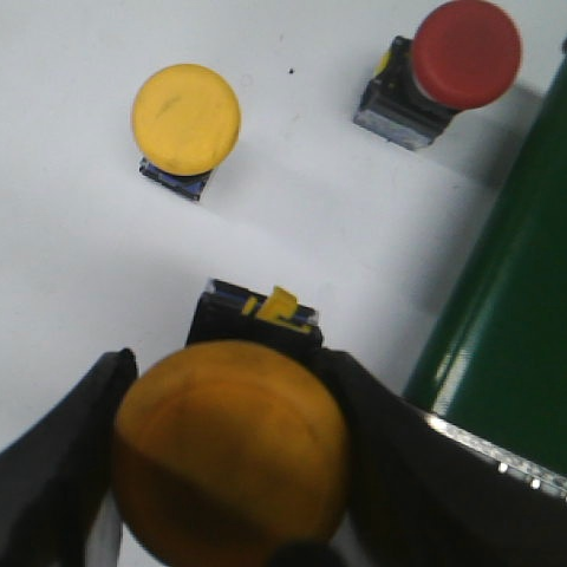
Query: Is the yellow button near (x=187, y=111) over 7cm across? Reply YES or NO.
Result: NO
Query: in the image, relative to the red button near (x=468, y=44), is the yellow button near (x=187, y=111) left or right?
Result: left
